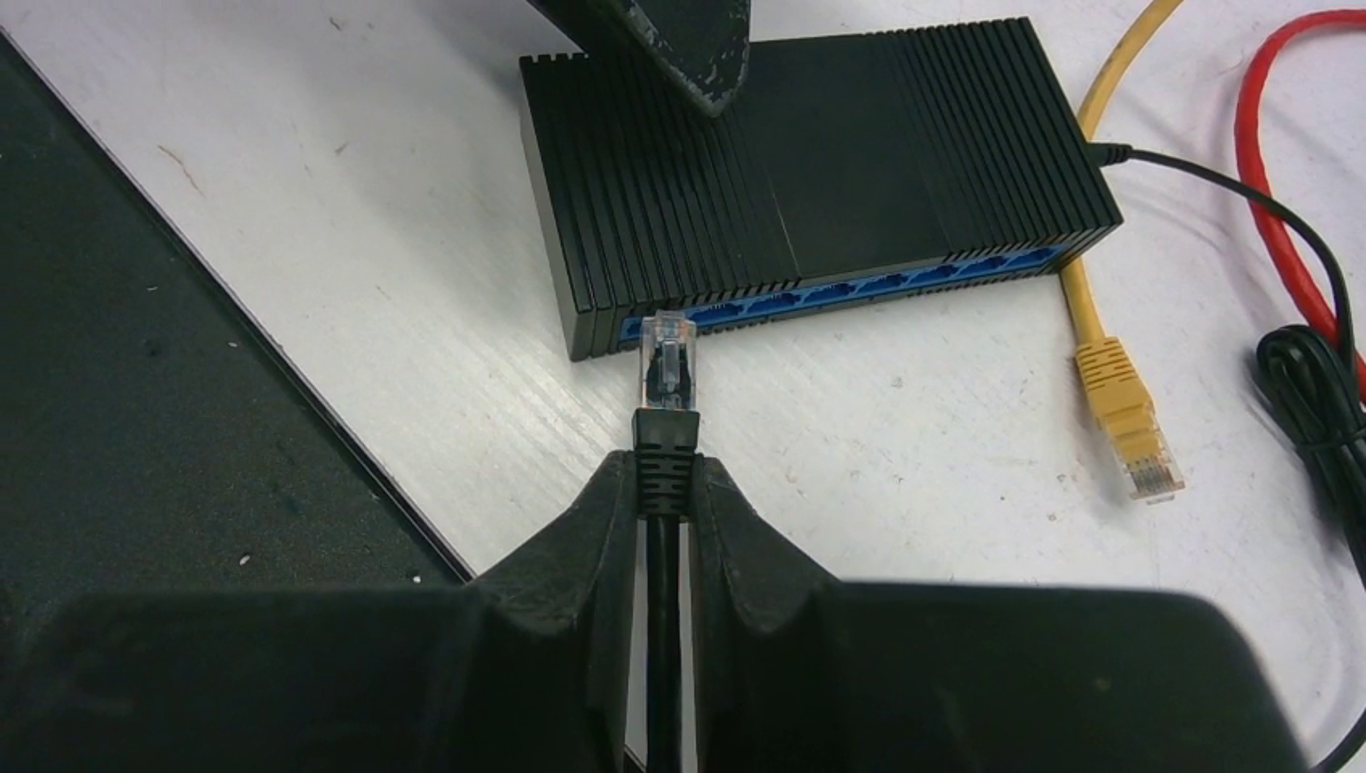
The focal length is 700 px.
Along whichever side is longest, how long is the yellow plug at column 1117, row 393? (in millimeters) approx. 43 mm
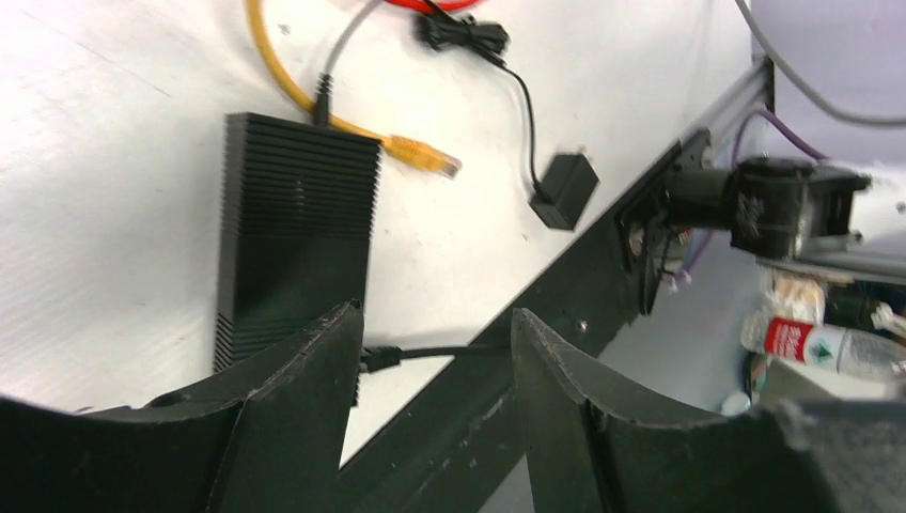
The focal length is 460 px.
Along whichever side is longest, how long is the plug at column 571, row 181? (in millimeters) approx. 58 mm
